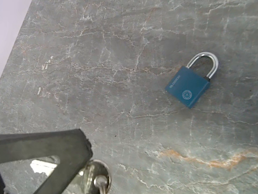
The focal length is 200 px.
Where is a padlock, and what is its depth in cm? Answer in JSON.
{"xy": [190, 86], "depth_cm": 23.0}
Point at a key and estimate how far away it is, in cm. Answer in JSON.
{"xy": [95, 177], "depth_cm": 10.1}
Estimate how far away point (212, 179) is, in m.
0.21
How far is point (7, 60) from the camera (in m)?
0.56
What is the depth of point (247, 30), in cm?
22.4
